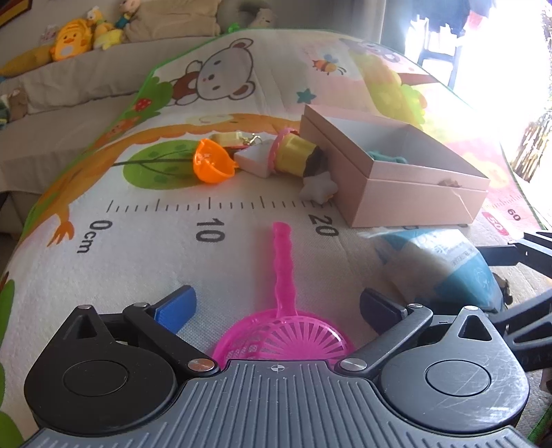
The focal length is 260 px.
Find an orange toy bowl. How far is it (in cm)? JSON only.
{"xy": [210, 161], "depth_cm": 26.5}
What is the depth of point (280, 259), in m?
0.185
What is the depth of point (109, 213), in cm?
20.5
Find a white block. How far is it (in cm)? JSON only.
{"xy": [251, 160], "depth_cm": 28.3}
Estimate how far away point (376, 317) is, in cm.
11.5
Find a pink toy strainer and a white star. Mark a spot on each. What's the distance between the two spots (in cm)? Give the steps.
Pink toy strainer: at (281, 331), depth ≈ 10.6 cm
White star: at (318, 190), depth ≈ 24.8 cm
Gap across the image ≈ 9.0 cm
Depth gap = 24.8 − 10.6 = 14.2 cm
Distance = √(gap across the image² + depth gap²) = √(9.0² + 14.2²) = 16.8 cm
